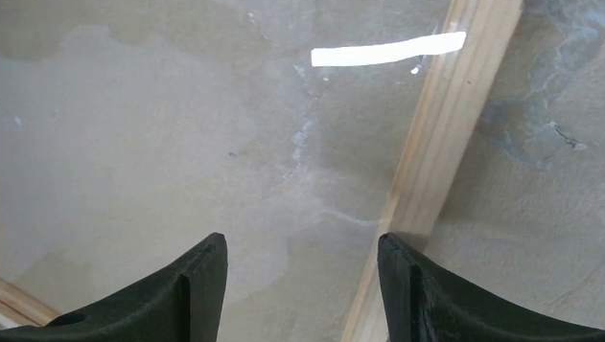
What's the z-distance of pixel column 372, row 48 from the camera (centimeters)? 14.9 centimeters
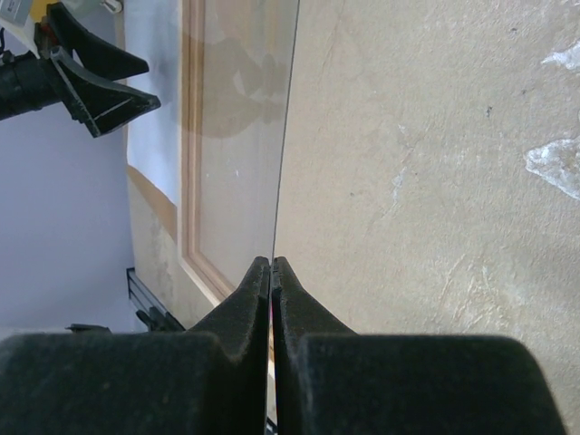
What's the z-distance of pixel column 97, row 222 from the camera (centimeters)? 77.7 centimeters
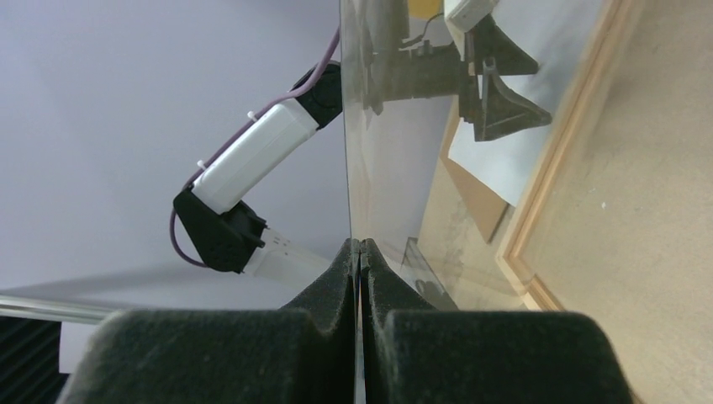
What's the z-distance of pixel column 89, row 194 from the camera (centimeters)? 78.7 centimeters
